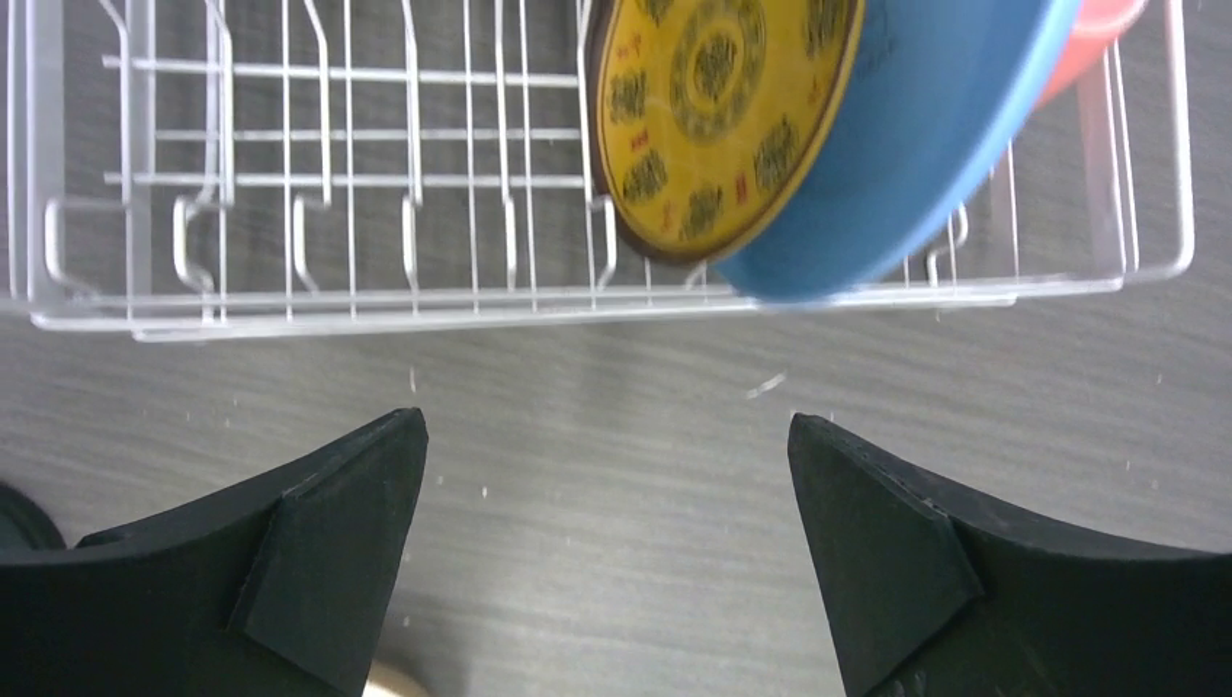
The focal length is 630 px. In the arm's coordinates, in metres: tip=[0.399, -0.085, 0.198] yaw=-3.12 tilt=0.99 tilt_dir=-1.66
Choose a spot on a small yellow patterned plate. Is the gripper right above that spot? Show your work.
Small yellow patterned plate: at (721, 73)
Going straight down, the gripper lands at: (548, 422)
Offset right in the picture ≈ 0.051 m
Offset up in the picture ≈ 0.124 m
Picture right, in the arm's axes = (cos(yaw), sin(yaw)) = (cos(-3.12), sin(-3.12)) = (-1.000, -0.022)
Picture up, in the arm's axes = (-sin(yaw), cos(yaw)) = (0.022, -1.000)
Move = offset right × picture right + offset up × picture up = 0.051 × (-1.000, -0.022) + 0.124 × (0.022, -1.000) = (-0.048, -0.125) m
New position = tip + move = (0.399, -0.085) + (-0.048, -0.125) = (0.351, -0.210) m
Length of the move = √((-0.048)² + (-0.125)²) = 0.134 m
Lined up (within 0.02 m)? 0.134 ≥ 0.02, so no
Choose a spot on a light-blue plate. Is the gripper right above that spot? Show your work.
Light-blue plate: at (956, 58)
Going straight down, the gripper lands at: (548, 422)
Offset right in the picture ≈ 0.091 m
Offset up in the picture ≈ 0.094 m
Picture right, in the arm's axes = (cos(yaw), sin(yaw)) = (cos(-3.12), sin(-3.12)) = (-1.000, -0.022)
Picture up, in the arm's axes = (-sin(yaw), cos(yaw)) = (0.022, -1.000)
Move = offset right × picture right + offset up × picture up = 0.091 × (-1.000, -0.022) + 0.094 × (0.022, -1.000) = (-0.089, -0.096) m
New position = tip + move = (0.399, -0.085) + (-0.089, -0.096) = (0.310, -0.181) m
Length of the move = √((-0.089)² + (-0.096)²) = 0.131 m
Lined up (within 0.02 m)? 0.131 ≥ 0.02, so no
